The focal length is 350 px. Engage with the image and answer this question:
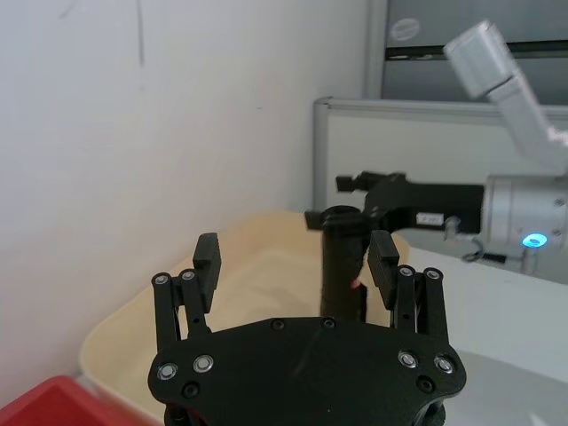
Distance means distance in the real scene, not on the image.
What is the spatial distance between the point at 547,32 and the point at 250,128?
2.240ft

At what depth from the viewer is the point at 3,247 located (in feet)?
0.985

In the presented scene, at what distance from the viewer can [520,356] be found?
0.440m

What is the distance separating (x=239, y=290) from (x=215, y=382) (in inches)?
17.58

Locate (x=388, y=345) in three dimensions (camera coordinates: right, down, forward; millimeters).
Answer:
(33, 45, 112)

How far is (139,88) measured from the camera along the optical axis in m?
0.357

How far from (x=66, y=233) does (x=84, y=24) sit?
194 mm

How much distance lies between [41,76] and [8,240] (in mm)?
143

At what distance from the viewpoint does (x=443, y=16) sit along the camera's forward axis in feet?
2.646

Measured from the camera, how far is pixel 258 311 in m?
0.496

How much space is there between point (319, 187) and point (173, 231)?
1.238ft

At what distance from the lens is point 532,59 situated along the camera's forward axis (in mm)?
757

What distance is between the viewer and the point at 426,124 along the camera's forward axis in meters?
0.622

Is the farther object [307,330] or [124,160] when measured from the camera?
[124,160]

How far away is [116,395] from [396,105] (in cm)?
59.1

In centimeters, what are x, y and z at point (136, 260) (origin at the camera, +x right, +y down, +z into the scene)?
(-18.3, 6.5, 42.7)

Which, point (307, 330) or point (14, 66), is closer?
point (307, 330)

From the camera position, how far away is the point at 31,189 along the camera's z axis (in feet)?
0.994

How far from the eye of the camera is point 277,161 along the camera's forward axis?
2.069ft

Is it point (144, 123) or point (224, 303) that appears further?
point (224, 303)

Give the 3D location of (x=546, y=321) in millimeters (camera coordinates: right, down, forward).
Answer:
(371, 162, 493)

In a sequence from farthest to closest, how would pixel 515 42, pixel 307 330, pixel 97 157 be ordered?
pixel 515 42, pixel 97 157, pixel 307 330

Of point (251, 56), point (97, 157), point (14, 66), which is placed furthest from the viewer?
point (251, 56)
